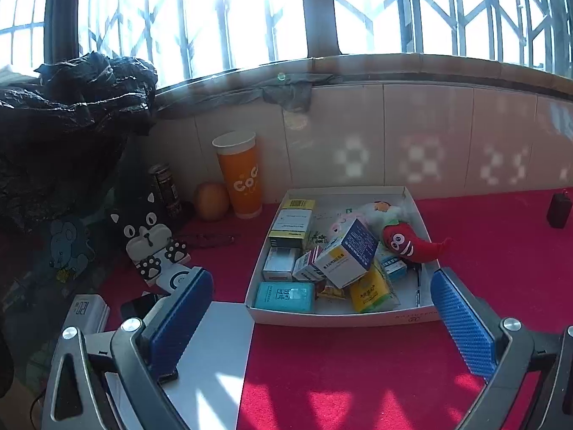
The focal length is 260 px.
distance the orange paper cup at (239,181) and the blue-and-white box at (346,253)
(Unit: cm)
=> ~27.7 centimetres.
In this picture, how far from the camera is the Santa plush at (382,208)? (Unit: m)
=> ~0.428 metres.
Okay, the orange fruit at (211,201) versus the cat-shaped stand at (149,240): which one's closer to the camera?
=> The cat-shaped stand.
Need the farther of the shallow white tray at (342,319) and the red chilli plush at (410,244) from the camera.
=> The red chilli plush.
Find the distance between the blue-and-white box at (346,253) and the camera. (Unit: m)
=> ~0.306 metres.
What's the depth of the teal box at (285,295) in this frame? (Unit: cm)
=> ~31.7 centimetres.
